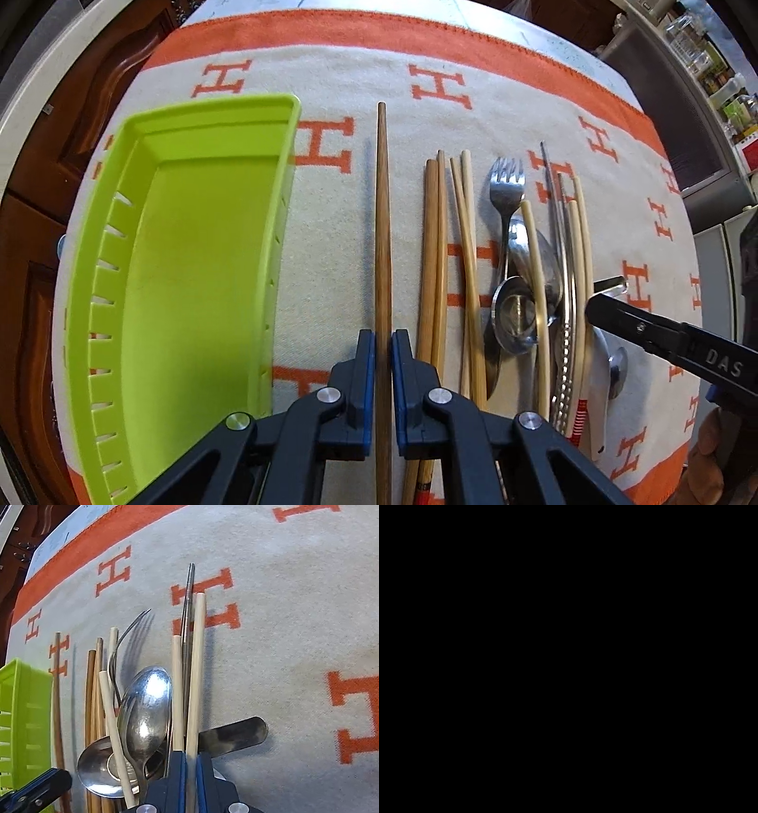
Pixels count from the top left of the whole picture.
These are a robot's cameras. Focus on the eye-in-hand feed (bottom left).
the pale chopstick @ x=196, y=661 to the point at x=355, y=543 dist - 121 mm
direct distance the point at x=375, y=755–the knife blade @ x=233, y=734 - 72 mm
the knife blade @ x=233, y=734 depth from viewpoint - 119 mm
